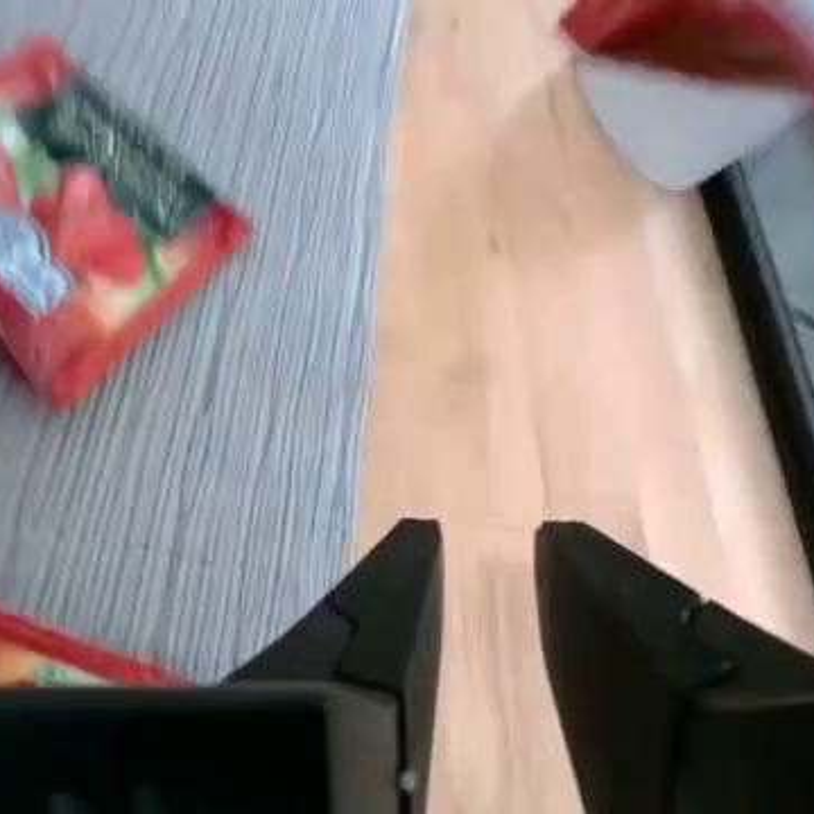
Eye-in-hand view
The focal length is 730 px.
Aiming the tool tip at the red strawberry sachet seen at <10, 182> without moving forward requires 9.8 cm left and 4.7 cm up.
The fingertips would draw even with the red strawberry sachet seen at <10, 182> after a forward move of 6.6 cm.
